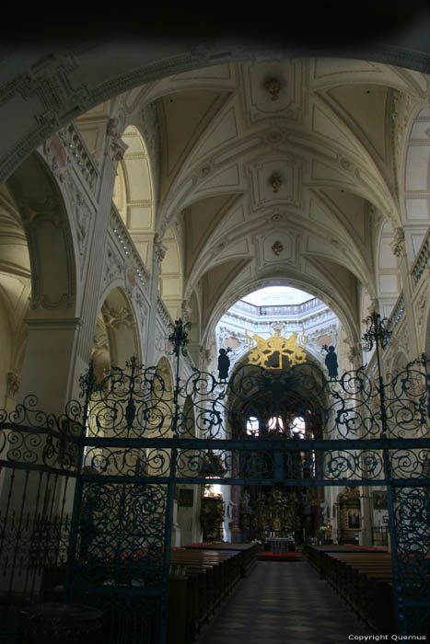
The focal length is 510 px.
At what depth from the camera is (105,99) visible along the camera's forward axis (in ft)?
21.9

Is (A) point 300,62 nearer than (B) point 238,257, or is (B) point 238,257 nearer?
(A) point 300,62

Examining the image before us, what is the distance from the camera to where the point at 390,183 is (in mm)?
12484

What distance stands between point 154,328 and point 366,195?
6582 mm

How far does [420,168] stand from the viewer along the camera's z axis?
11.9 metres

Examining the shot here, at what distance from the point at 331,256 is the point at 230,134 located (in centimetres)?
644

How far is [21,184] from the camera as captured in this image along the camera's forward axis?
746cm

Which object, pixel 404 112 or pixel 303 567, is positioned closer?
pixel 404 112

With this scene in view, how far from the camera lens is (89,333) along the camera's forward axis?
26.7 ft

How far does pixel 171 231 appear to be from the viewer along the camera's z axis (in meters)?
15.7

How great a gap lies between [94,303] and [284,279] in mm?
13002

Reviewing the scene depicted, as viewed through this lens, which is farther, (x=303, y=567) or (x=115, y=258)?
(x=303, y=567)

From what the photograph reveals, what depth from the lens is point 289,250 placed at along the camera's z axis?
19000mm

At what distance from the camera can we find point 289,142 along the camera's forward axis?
45.9 feet

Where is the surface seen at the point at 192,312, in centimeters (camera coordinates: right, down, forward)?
(-87, -38, 2022)

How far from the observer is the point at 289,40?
395cm

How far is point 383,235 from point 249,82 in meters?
6.32

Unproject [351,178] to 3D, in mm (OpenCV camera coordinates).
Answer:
(3616, -3824, 13609)

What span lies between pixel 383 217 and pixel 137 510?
498 inches

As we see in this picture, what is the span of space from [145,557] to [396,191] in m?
10.8

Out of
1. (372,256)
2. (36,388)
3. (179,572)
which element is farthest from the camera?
(372,256)

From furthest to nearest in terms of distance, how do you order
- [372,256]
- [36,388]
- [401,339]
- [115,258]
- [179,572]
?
[372,256], [401,339], [115,258], [36,388], [179,572]

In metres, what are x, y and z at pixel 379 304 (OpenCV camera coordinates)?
(5.22, -0.54, 16.23)
